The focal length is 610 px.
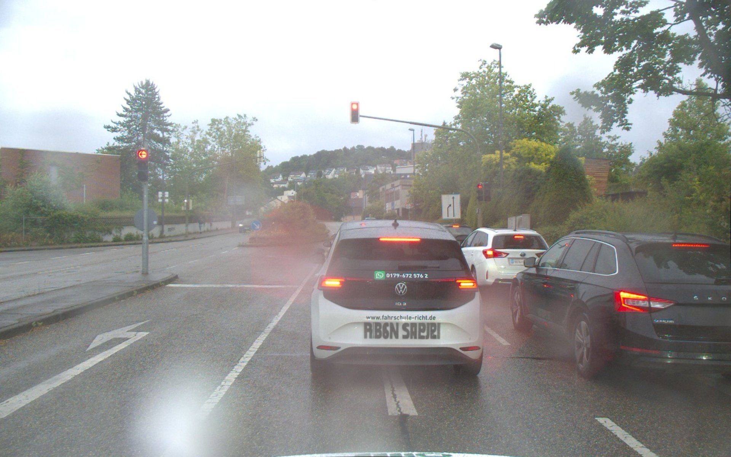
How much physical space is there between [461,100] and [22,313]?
53174 millimetres

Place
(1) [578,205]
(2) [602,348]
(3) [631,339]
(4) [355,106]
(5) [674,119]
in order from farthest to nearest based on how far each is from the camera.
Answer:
(5) [674,119] > (4) [355,106] > (1) [578,205] > (2) [602,348] > (3) [631,339]

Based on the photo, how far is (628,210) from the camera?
2082 centimetres

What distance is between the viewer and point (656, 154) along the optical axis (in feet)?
78.4

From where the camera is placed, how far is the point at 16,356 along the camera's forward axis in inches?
277

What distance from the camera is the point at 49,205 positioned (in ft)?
134

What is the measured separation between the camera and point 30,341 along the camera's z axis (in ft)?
26.2

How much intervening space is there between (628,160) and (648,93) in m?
69.2

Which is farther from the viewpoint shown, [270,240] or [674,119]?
[674,119]

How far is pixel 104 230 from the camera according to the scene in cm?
4324

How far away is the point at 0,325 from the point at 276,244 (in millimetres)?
27225

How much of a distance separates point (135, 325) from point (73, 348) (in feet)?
5.50

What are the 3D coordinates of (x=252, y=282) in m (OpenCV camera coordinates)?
(-3.03, 1.40, 15.73)

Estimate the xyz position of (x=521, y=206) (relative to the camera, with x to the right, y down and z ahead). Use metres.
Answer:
(7.11, -0.82, 29.08)

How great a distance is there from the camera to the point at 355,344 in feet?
18.9

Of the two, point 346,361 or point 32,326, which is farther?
point 32,326

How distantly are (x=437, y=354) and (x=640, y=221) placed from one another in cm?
1530

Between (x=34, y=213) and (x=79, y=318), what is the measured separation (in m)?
35.3

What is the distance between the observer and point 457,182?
4567cm

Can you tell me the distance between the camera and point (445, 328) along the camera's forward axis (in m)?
5.72

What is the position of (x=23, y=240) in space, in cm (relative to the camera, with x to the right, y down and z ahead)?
(-2194, 98, 3877)

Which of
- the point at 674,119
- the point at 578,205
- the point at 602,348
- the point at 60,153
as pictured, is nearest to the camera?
the point at 602,348

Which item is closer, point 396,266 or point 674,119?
point 396,266
